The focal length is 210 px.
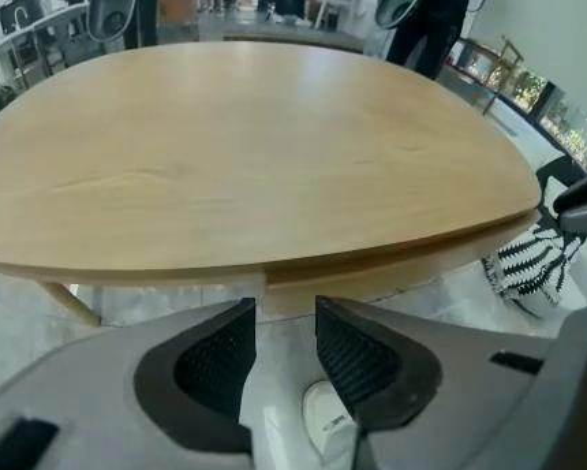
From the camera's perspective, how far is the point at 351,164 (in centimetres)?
13.5

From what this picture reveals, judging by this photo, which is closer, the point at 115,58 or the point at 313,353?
the point at 115,58

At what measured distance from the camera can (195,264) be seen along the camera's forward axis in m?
0.085

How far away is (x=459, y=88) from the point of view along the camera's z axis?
1.157 meters

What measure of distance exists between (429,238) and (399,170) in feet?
0.190

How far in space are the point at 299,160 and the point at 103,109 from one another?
20.8cm

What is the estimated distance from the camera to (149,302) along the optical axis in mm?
457

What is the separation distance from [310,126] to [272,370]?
0.494 metres

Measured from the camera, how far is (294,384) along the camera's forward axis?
1.417ft

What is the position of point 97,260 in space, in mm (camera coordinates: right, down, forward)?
(-90, 16, 75)

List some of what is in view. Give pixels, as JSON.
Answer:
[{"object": "wooden band", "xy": [385, 278]}, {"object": "white shoe", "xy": [329, 417]}]

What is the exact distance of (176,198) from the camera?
0.327 feet

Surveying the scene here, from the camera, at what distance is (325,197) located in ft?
0.379

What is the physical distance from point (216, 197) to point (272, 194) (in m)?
0.030

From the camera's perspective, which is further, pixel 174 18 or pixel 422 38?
pixel 174 18

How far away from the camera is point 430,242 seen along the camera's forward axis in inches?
4.60

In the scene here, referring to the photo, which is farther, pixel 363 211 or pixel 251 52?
pixel 251 52

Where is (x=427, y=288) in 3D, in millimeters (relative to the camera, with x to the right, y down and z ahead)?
(418, 181, 595)
